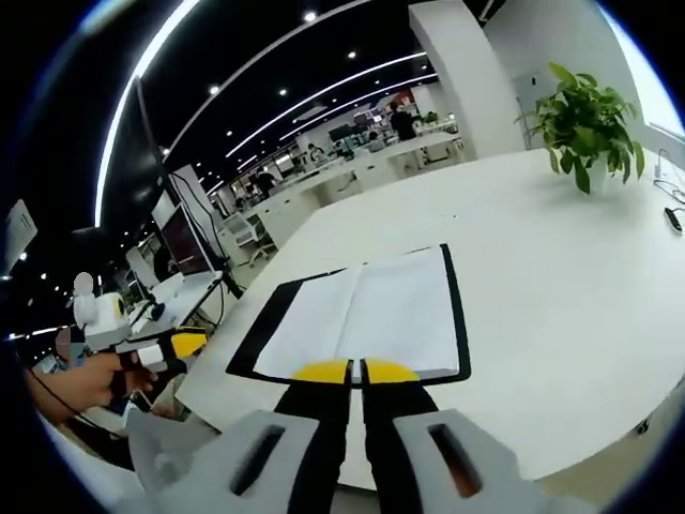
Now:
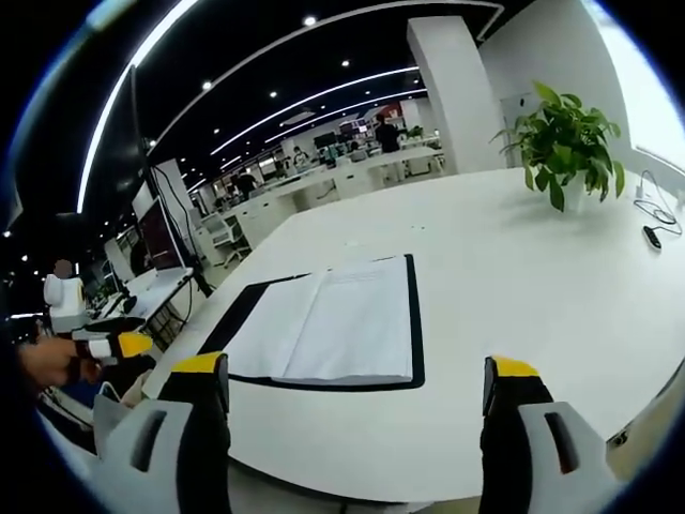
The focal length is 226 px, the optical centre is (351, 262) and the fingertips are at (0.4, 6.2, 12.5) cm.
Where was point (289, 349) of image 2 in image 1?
[332, 348]
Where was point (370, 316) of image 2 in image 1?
[413, 309]
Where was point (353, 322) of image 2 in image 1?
[396, 317]
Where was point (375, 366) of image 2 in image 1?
[423, 361]
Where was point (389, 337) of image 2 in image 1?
[434, 331]
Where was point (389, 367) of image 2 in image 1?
[436, 361]
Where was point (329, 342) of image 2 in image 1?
[373, 338]
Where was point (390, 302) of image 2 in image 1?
[431, 294]
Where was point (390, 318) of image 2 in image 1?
[433, 311]
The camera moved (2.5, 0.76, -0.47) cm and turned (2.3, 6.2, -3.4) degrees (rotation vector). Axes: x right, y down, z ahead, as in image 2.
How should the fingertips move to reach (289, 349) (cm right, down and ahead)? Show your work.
In image 1: (332, 348)
Lens distortion: too large to triangulate
Estimated depth ≈ 34.6 cm
Right of the camera ≈ -10.3 cm
Down from the camera ≈ 14.4 cm
Offset = (right, down, depth) − fingertips = (-10.3, 14.4, 34.6) − (0.4, 6.2, 12.5) = (-10.7, 8.2, 22.1) cm
Between the fingers? no
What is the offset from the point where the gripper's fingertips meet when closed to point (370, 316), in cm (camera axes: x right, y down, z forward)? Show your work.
In image 1: (413, 309)
Lens distortion: too large to triangulate
Estimated depth ≈ 35.7 cm
Right of the camera = (x − centre x) × depth ÷ focal length = (370 − 351) × 35.7 ÷ 226 = 3.0 cm
Down from the camera = (y − centre y) × depth ÷ focal length = (316 − 262) × 35.7 ÷ 226 = 8.5 cm
Offset = (right, down, depth) − fingertips = (3.0, 8.5, 35.7) − (0.4, 6.2, 12.5) = (2.6, 2.3, 23.2) cm
Between the fingers? no
